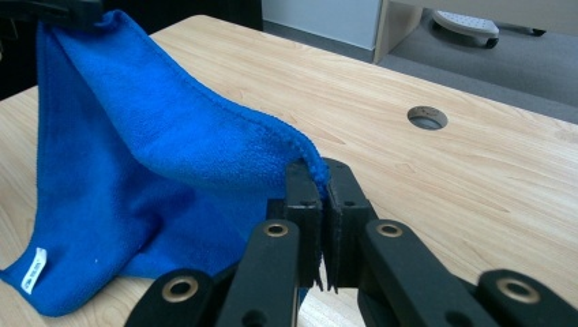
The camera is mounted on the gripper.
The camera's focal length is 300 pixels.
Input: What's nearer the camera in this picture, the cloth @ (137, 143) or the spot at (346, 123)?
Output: the cloth @ (137, 143)
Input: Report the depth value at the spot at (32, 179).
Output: about 0.345 metres
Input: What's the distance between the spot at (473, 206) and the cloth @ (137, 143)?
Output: about 0.300 metres
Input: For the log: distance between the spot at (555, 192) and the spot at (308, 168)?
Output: about 0.328 metres
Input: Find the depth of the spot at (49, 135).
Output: about 0.241 metres
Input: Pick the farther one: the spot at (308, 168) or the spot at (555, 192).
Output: the spot at (555, 192)
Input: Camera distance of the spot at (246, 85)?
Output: about 0.457 metres
